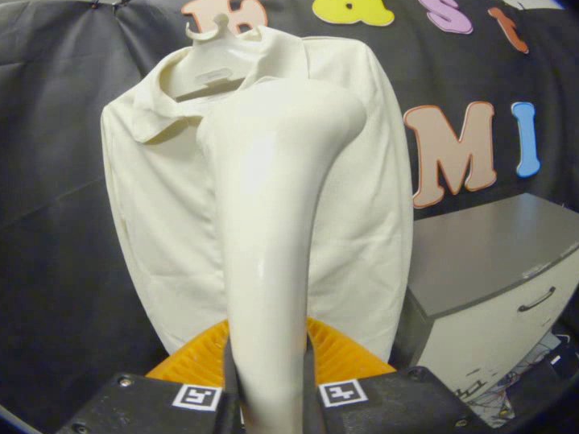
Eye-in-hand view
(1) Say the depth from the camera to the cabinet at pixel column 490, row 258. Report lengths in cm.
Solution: 36.2 centimeters
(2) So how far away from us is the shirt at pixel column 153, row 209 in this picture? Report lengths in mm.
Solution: 308 millimeters
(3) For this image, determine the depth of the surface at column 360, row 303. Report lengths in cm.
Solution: 31.9 centimeters
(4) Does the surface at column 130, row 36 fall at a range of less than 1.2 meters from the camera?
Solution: yes
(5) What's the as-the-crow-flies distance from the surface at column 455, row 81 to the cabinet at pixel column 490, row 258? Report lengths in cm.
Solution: 57.5 centimeters
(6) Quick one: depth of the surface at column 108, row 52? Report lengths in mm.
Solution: 453 millimeters
